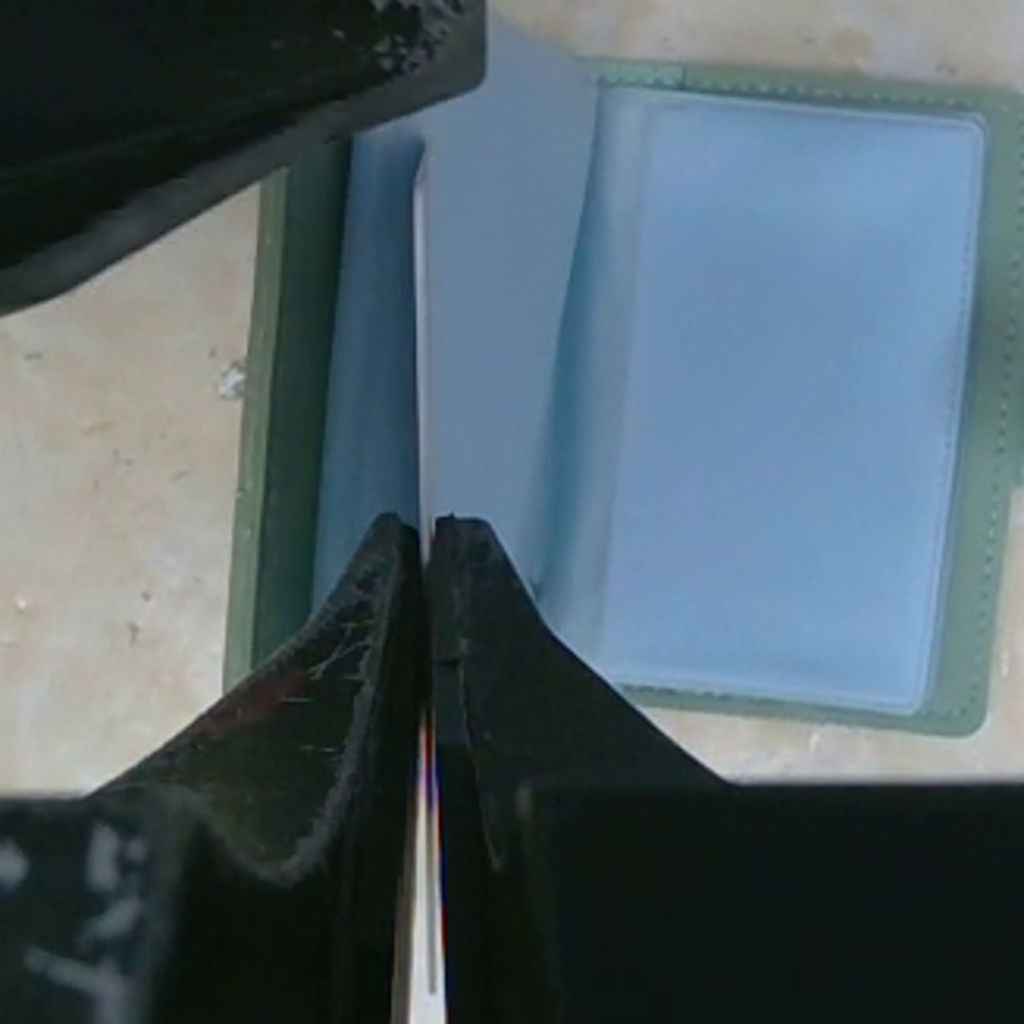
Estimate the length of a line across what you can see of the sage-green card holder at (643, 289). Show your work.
Physical size ≈ 10.5 cm
Edges: (667, 701), (720, 71)
Size in pixels = sqrt((720 - 667)^2 + (701 - 71)^2) = 632 px
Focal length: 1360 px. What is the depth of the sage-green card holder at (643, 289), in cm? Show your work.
Depth = focal length * physical size / size in pixels = 1360 * 10.5 / 632 = 22.6 cm
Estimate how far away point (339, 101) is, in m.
0.12
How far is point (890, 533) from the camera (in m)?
0.23
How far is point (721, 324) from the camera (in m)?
0.23
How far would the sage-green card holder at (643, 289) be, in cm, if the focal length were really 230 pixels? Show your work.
Depth = focal length * physical size / size in pixels = 230 * 10.5 / 632 = 3.8 cm
